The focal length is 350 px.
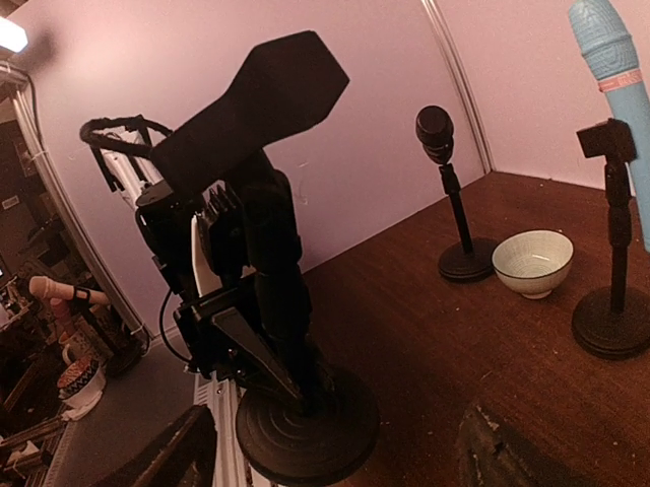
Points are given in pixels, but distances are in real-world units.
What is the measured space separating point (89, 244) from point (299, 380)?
0.71 meters

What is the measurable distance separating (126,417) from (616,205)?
76.6cm

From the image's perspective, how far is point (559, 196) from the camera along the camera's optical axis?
580 mm

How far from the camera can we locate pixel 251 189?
136mm

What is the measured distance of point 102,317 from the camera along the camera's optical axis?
0.70m

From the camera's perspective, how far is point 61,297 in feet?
1.92

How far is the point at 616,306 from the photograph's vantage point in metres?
0.27

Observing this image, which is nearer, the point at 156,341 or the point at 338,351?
the point at 338,351

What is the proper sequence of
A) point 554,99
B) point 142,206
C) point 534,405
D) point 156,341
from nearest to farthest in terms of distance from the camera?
1. point 142,206
2. point 534,405
3. point 554,99
4. point 156,341

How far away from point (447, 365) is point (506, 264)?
0.16 metres

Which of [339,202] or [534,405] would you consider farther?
[339,202]

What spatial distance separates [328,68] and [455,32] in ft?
2.80

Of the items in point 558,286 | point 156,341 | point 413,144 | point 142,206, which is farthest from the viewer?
point 413,144

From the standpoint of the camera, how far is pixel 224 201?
0.587 ft

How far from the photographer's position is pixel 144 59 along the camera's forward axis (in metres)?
0.61

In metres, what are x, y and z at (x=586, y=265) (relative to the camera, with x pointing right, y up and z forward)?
(0.360, -0.034, 0.391)

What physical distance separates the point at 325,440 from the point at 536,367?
0.801 feet

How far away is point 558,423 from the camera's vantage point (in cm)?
23.6

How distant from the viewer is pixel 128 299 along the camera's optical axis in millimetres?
724

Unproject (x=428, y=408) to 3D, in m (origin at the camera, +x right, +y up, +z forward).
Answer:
(0.104, -0.177, 0.327)

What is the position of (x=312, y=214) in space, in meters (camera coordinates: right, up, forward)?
(-0.041, 0.062, 0.801)

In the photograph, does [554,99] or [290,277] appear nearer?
[290,277]

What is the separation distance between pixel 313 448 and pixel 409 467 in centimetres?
13.5
